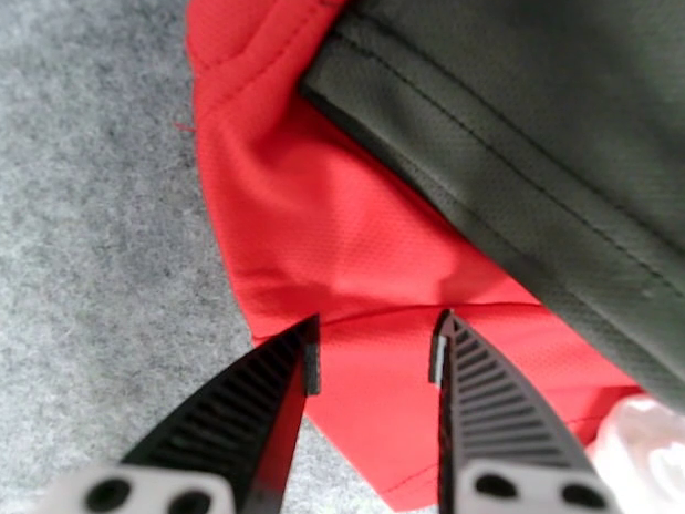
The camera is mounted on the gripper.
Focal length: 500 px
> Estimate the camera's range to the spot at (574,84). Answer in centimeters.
10.7 cm
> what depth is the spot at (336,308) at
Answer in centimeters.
13.3 cm
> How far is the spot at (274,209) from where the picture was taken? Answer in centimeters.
12.4 cm
